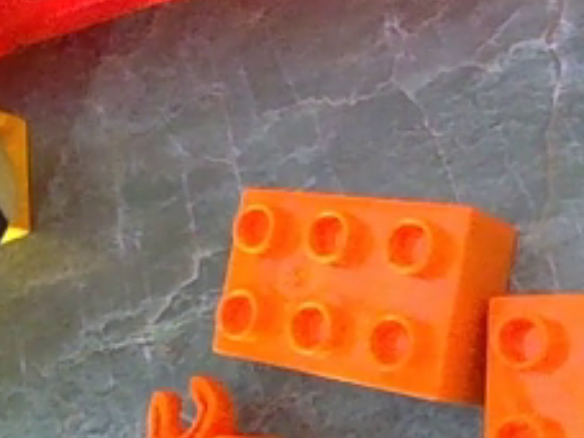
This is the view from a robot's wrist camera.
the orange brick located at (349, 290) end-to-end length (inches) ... 1.9
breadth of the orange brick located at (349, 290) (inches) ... 1.2
